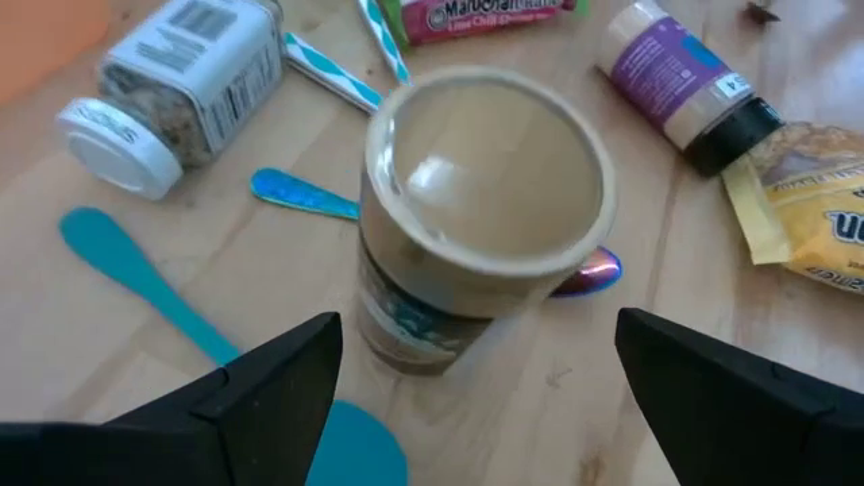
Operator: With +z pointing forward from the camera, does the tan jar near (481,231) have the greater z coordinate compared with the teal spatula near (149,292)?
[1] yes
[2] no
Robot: 2
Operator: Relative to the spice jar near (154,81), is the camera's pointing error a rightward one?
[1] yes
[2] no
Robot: 1
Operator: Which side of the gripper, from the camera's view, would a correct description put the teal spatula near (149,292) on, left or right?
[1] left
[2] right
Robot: 1
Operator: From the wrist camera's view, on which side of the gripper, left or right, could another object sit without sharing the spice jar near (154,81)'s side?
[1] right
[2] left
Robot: 1
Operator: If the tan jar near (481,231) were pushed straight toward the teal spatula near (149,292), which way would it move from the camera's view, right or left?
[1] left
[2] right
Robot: 1
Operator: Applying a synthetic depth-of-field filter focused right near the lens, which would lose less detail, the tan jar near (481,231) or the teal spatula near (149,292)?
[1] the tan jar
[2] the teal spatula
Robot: 1
